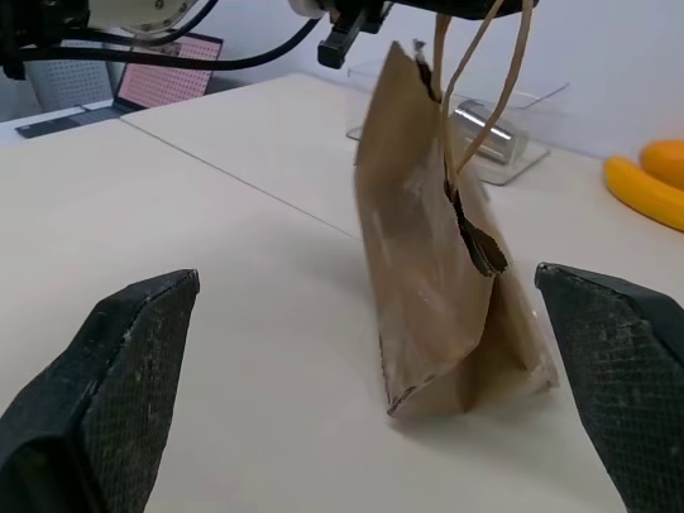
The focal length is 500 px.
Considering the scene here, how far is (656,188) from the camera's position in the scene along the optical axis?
53.9cm

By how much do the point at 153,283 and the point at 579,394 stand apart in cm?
7.6

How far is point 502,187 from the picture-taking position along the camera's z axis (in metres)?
0.583

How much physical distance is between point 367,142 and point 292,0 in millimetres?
100

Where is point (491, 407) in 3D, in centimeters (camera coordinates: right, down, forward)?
(8.9, 9.0, 30.4)

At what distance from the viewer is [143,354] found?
72mm

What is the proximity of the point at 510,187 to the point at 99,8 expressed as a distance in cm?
47.3

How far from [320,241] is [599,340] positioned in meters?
0.370

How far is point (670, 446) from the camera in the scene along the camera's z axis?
0.067m

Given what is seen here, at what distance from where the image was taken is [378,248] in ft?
1.058

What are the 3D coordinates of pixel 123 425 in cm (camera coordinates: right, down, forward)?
(-2.9, 2.3, 6.6)

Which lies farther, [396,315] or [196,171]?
[196,171]

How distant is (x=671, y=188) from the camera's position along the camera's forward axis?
1.755 ft

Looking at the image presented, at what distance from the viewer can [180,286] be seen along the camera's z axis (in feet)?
0.294

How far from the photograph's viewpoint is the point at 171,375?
0.085 metres

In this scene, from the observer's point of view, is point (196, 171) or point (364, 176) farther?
point (196, 171)

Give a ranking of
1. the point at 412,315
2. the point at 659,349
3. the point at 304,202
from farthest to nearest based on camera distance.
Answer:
the point at 304,202
the point at 412,315
the point at 659,349

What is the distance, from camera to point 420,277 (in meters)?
0.285

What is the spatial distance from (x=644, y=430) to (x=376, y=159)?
0.269m

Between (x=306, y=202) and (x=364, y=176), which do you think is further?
(x=306, y=202)

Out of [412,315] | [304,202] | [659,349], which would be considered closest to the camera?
[659,349]

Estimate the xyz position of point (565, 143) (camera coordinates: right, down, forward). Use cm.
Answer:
(30.2, -15.3, 68.3)

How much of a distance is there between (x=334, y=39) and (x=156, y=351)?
0.215 metres
